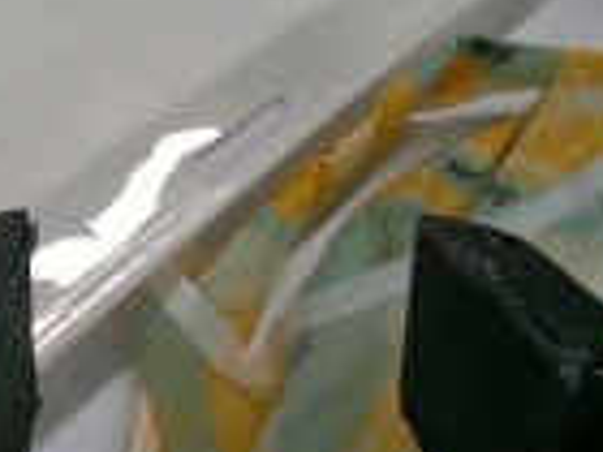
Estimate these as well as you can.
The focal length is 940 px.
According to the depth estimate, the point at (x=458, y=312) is 9.6 cm from the camera.
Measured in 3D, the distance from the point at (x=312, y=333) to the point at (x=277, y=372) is 0.9 cm.
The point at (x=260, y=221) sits 19.2 cm from the camera.
